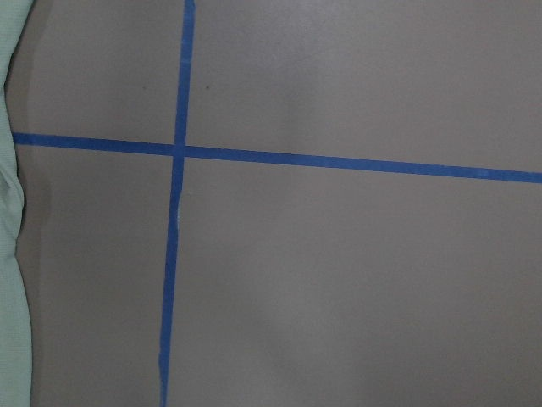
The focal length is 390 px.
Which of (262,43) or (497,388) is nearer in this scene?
(262,43)

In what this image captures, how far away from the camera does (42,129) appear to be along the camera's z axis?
0.337m

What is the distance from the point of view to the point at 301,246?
1.179 feet

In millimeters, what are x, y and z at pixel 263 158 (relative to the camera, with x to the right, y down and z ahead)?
(-7, -40, 352)

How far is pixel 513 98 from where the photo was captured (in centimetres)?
36.7

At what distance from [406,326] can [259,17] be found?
314 millimetres

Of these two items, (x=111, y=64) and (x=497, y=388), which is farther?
(x=497, y=388)

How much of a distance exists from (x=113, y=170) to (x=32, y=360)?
18.5 centimetres

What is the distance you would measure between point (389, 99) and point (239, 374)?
0.946 ft

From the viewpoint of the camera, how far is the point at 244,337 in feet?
1.183

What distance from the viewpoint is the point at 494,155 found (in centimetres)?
36.9

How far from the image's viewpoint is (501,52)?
36.3 centimetres

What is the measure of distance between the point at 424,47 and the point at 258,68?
153 millimetres

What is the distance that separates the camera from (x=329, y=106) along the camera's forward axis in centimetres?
35.4

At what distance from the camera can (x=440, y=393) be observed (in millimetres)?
378

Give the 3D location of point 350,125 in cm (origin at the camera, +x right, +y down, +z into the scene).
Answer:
(7.1, -6.9, 35.7)

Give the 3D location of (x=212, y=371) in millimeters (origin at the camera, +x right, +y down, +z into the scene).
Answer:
(-55, 156, 360)

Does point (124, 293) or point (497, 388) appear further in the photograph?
point (497, 388)

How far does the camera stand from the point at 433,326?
37.4cm

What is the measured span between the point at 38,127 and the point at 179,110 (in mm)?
121

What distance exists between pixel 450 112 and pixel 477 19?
0.291ft
